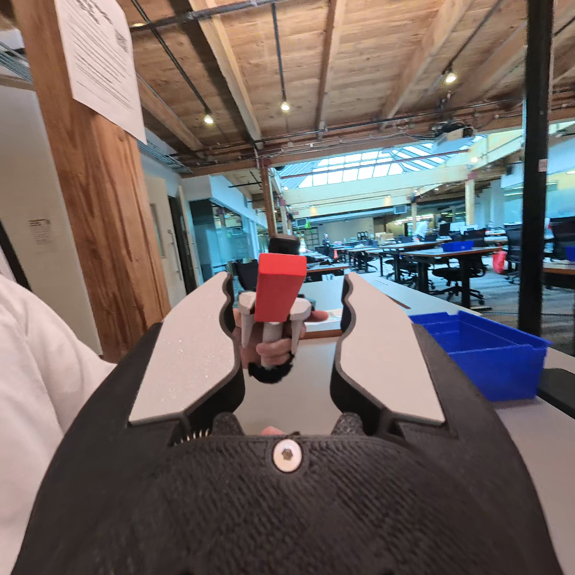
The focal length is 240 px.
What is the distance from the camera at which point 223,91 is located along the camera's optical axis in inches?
137.82

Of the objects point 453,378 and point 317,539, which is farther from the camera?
point 453,378

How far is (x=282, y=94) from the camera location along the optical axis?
12.233 ft

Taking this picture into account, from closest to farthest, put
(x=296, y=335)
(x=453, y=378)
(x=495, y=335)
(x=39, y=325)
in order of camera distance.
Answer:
(x=453, y=378) → (x=296, y=335) → (x=39, y=325) → (x=495, y=335)

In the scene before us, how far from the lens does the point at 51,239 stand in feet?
8.797

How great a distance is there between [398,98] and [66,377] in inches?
202.91

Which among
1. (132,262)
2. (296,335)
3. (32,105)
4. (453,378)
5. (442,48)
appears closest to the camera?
(453,378)

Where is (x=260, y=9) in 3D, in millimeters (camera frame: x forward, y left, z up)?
(2430, 267, 2798)

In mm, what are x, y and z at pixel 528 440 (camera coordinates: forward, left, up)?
(334, -333, -211)

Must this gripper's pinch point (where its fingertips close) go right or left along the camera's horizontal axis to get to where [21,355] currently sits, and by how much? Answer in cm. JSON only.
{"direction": "left", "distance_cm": 31.0}

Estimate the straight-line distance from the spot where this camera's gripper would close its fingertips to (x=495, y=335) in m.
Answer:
0.555

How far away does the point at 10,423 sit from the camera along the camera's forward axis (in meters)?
0.249

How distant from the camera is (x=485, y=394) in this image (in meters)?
0.408

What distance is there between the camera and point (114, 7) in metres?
0.787

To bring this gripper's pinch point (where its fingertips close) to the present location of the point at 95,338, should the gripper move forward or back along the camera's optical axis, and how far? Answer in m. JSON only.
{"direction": "forward", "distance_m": 2.701}

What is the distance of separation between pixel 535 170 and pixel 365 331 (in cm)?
91.0

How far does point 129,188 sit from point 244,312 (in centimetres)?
81.1

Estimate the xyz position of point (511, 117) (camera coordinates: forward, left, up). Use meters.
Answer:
(4.518, -4.193, 3.183)

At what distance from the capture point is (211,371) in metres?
0.072

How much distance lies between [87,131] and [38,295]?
10.200 ft

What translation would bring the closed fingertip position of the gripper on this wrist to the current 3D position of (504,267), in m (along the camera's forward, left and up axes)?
(4.837, -4.487, 0.404)

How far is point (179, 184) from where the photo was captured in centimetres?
489.0

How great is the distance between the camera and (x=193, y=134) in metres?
4.403

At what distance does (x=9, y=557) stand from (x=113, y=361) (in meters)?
0.680

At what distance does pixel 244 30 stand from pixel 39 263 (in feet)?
11.242

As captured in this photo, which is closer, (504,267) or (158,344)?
(158,344)

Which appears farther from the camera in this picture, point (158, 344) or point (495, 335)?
point (495, 335)
